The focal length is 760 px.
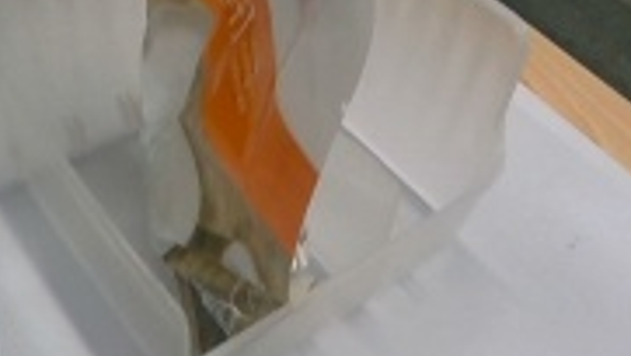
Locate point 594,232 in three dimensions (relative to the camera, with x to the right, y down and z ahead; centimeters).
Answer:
(11.4, 2.3, 32.1)

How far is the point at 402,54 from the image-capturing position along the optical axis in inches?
11.91

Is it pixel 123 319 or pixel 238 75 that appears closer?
pixel 238 75

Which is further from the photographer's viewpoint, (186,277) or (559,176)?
(559,176)

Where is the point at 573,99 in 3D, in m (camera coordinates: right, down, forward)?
(0.132, -0.040, 0.405)

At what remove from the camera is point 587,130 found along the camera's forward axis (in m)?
0.388

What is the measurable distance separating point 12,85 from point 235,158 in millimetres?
130

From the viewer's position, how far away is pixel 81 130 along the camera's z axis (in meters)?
0.306

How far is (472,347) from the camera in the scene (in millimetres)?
277

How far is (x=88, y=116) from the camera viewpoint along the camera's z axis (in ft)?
1.000

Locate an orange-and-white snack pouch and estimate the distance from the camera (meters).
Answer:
(256, 57), 0.181 meters

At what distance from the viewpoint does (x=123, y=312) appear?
268 millimetres

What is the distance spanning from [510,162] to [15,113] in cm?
20.9

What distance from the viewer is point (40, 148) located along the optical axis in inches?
11.72

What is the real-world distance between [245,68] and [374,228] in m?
0.116

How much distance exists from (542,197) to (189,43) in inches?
6.69

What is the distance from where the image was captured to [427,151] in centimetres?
31.2

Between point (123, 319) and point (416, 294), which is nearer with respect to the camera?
point (123, 319)
